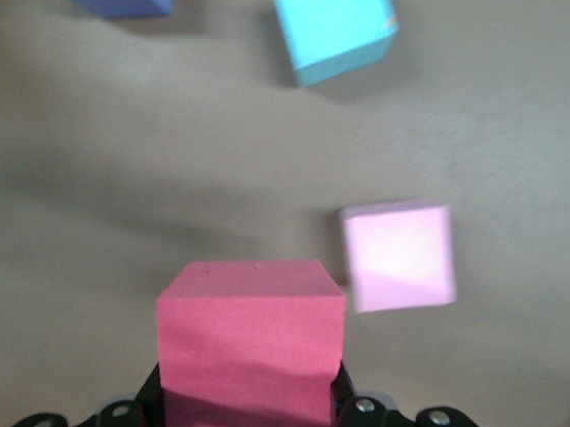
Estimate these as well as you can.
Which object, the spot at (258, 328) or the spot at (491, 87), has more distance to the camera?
the spot at (491, 87)
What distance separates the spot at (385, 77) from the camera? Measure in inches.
11.7 inches
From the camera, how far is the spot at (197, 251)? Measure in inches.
12.6 inches
